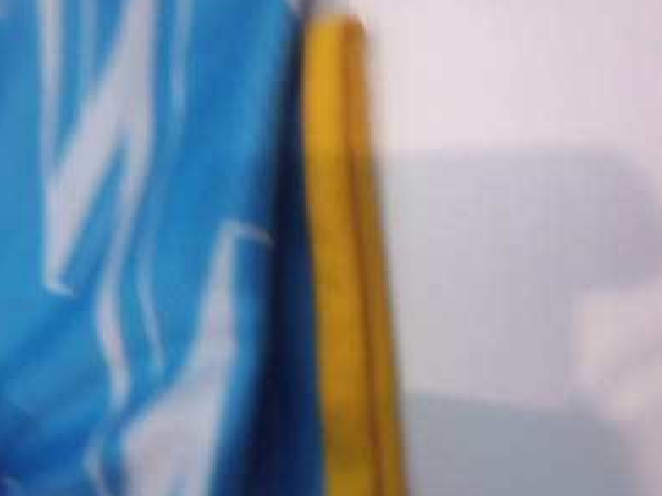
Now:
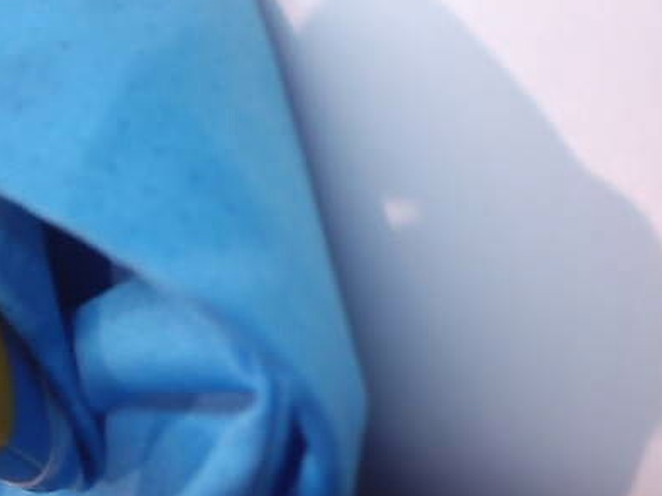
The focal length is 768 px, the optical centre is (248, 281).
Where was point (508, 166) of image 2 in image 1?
out of view
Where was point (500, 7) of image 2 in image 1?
out of view
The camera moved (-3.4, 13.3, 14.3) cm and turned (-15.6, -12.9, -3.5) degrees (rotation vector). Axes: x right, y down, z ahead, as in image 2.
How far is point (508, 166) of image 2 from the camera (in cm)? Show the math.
Match in image 1: out of view, so can't triangulate
Estimated depth ≈ 7.6 cm
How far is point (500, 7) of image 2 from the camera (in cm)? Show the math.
Match in image 1: out of view, so can't triangulate
Estimated depth ≈ 7.5 cm
